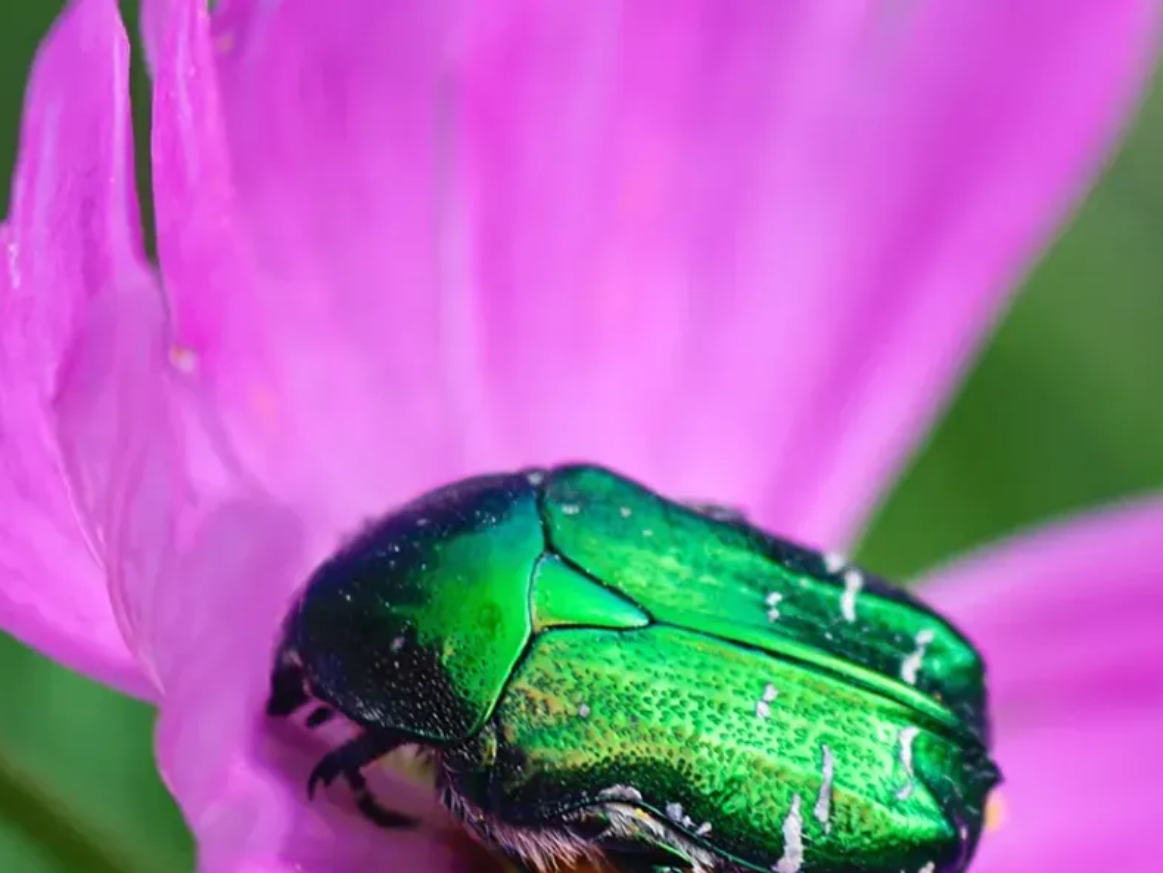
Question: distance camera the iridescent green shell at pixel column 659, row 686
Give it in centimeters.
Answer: 9.9 centimeters

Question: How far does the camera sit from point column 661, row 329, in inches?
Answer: 4.4 inches

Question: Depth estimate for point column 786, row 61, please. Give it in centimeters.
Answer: 11.0 centimeters

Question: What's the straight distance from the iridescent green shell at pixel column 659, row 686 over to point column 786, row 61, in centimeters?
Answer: 2.2 centimeters

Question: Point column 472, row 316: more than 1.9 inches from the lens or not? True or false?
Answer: True

